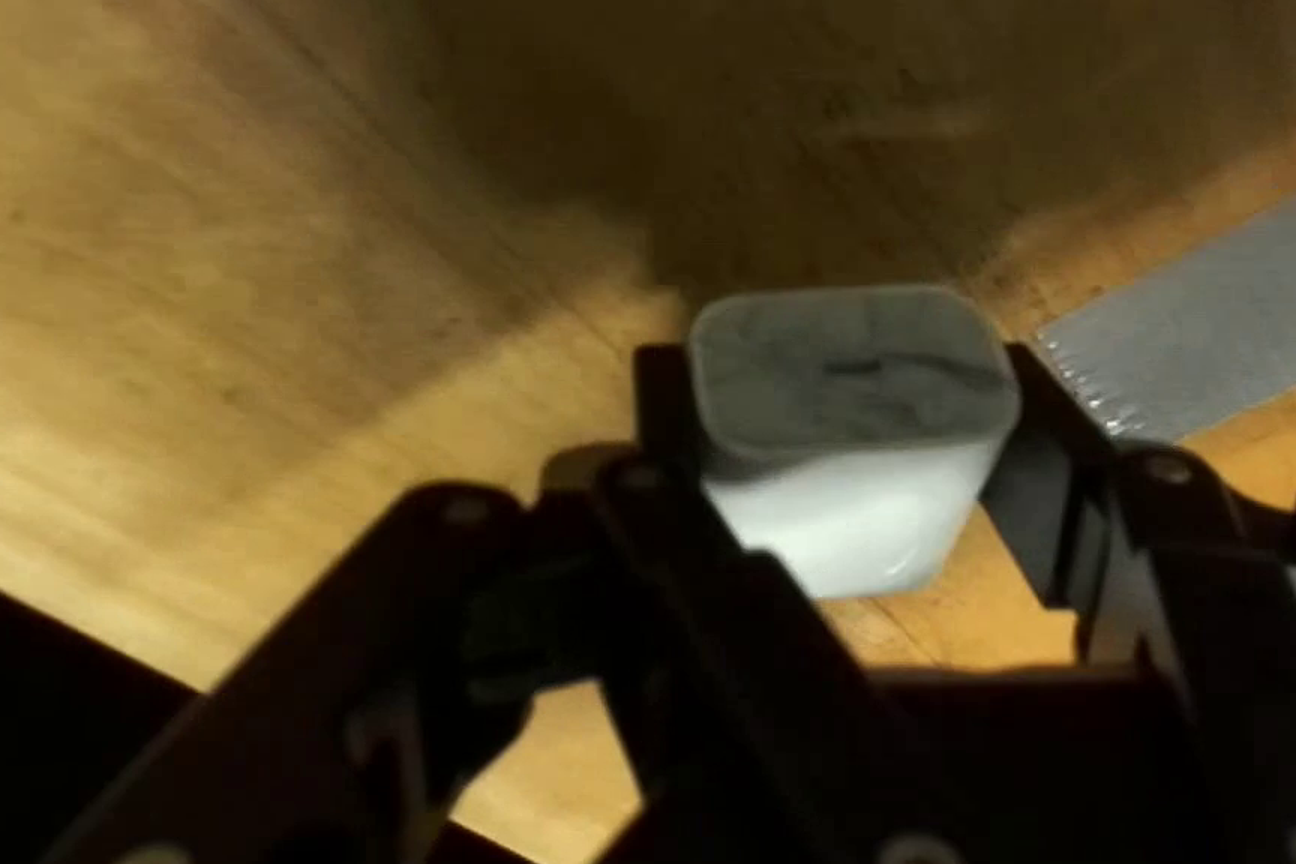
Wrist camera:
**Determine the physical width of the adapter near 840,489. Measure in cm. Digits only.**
4.0

